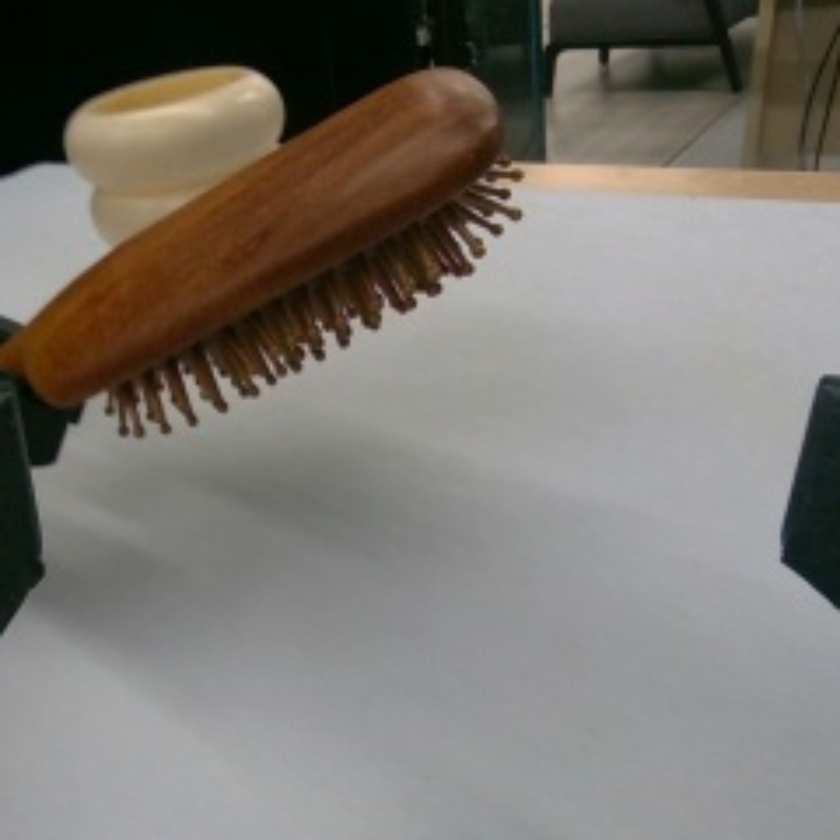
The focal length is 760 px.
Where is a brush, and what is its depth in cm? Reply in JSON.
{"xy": [285, 218], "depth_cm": 16.3}
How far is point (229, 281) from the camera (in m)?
0.164
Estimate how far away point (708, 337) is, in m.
0.283
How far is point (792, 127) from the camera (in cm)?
133.4
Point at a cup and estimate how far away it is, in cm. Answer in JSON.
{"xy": [180, 131], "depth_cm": 32.0}
